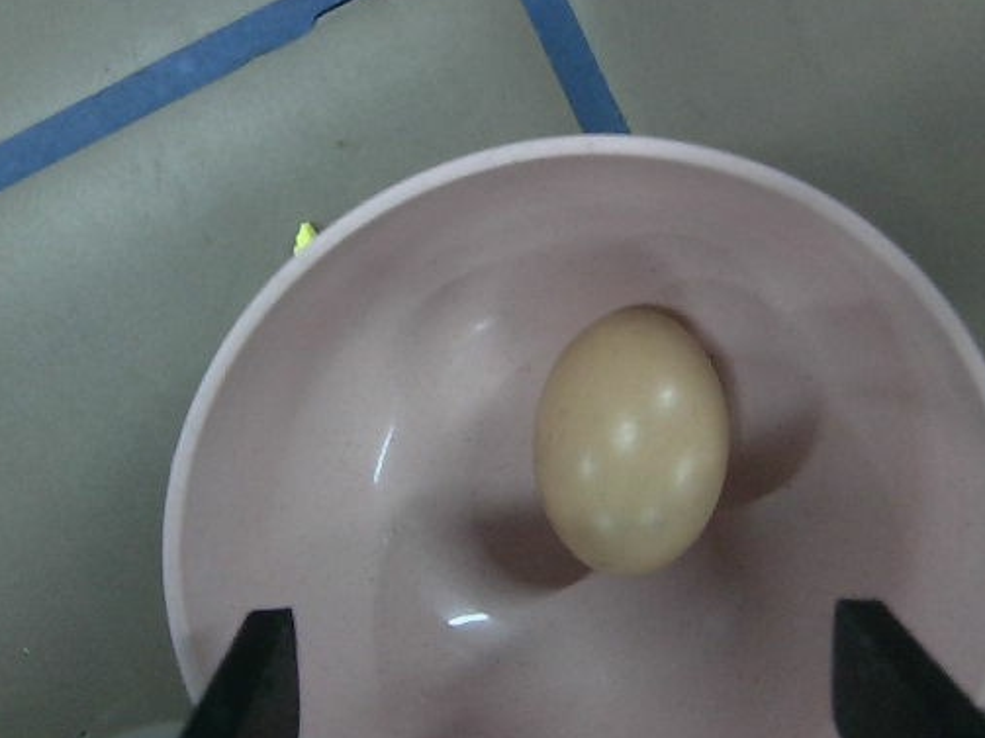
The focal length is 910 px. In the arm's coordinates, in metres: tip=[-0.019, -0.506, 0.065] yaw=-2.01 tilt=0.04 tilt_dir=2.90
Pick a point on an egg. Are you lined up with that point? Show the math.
Egg: pixel (633, 402)
Going straight down, the gripper lands at: (538, 510)
Gap right in the image ~ 0.017 m
Gap up in the image ~ 0.034 m
Image right, in the arm's axes = (cos(yaw), sin(yaw)) = (cos(-2.01), sin(-2.01)) = (-0.425, -0.905)
Image up, in the arm's axes = (-sin(yaw), cos(yaw)) = (0.905, -0.425)
Move = gap right * image right + gap up * image up = 0.017 * (-0.425, -0.905) + 0.034 * (0.905, -0.425) = (0.024, -0.030) m
Goal = tip + move = (-0.019, -0.506) + (0.024, -0.030) = (0.005, -0.536) m
Length of the move = sqrt(0.024**2 + (-0.030)**2) = 0.038 m
Lined up (within 0.02 m)? 0.038 >= 0.02, so no
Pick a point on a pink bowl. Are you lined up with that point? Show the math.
Pink bowl: pixel (355, 488)
Going straight down, the gripper lands at: (538, 510)
Gap right in the image ~ -0.043 m
Gap up in the image ~ 0.009 m
Image right, in the arm's axes = (cos(yaw), sin(yaw)) = (cos(-2.01), sin(-2.01)) = (-0.425, -0.905)
Image up, in the arm's axes = (-sin(yaw), cos(yaw)) = (0.905, -0.425)
Move = gap right * image right + gap up * image up = -0.043 * (-0.425, -0.905) + 0.009 * (0.905, -0.425) = (0.026, 0.035) m
Goal = tip + move = (-0.019, -0.506) + (0.026, 0.035) = (0.007, -0.471) m
Length of the move = sqrt(0.026**2 + 0.035**2) = 0.044 m
Lined up (within 0.02 m)? 0.044 >= 0.02, so no
